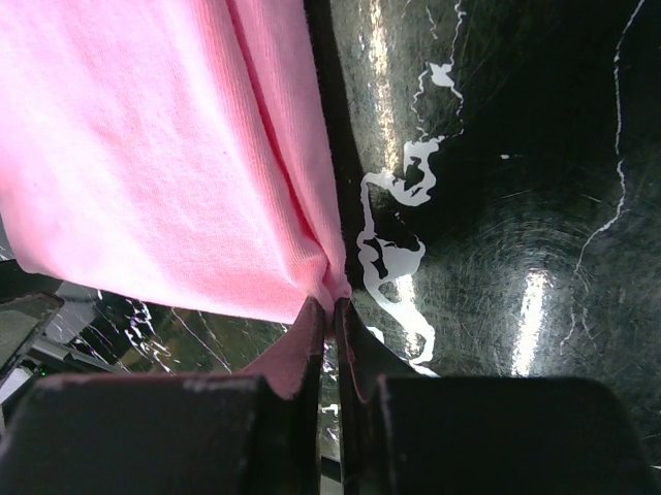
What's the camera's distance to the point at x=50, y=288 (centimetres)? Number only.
25.5
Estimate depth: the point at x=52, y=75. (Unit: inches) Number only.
5.5
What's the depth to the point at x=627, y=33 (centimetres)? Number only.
7.2
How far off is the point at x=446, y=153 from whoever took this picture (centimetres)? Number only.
10.1
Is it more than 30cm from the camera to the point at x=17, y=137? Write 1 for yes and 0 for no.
0
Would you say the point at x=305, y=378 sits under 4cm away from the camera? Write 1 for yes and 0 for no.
0
